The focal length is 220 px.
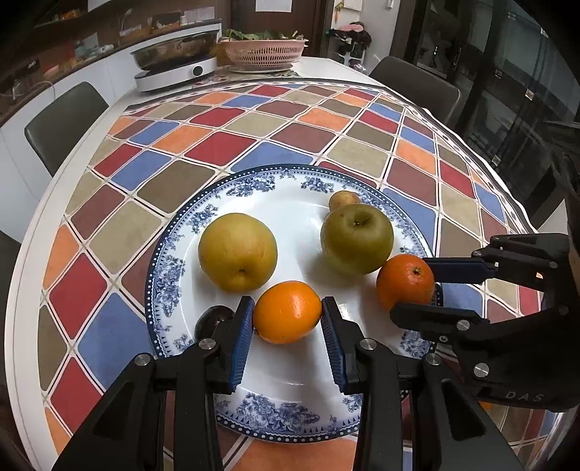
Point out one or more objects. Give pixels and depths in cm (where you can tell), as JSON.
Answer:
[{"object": "checked tablecloth", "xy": [174, 181], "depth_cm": 20.7}, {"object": "blue-and-white plate", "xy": [283, 413], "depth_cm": 9.8}, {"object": "green apple", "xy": [357, 238], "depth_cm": 12.6}, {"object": "pink basket", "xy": [263, 53]}, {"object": "bright orange", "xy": [287, 312], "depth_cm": 10.6}, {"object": "pan", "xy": [178, 60]}]

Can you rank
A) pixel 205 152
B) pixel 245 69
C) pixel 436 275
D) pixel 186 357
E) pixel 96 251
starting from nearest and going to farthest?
pixel 186 357 < pixel 436 275 < pixel 96 251 < pixel 205 152 < pixel 245 69

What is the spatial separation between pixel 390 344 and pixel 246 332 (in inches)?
3.74

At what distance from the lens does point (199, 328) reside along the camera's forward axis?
4.33 inches

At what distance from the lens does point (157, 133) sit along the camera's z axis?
27.1 centimetres

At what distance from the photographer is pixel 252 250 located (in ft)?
0.395

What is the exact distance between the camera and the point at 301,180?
198 mm

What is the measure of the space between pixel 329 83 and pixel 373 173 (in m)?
0.386

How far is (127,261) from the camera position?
154mm

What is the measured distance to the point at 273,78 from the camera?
0.437 m

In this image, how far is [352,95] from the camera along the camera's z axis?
1.321 feet

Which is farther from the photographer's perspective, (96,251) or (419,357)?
(96,251)

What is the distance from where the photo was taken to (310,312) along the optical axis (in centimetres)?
10.9

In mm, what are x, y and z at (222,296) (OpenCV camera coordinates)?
(-43, 34, 141)

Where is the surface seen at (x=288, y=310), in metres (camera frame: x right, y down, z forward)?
(0.000, 0.031, 0.106)

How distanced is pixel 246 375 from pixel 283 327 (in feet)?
0.139

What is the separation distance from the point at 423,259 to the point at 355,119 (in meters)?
0.285

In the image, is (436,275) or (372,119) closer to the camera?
(436,275)
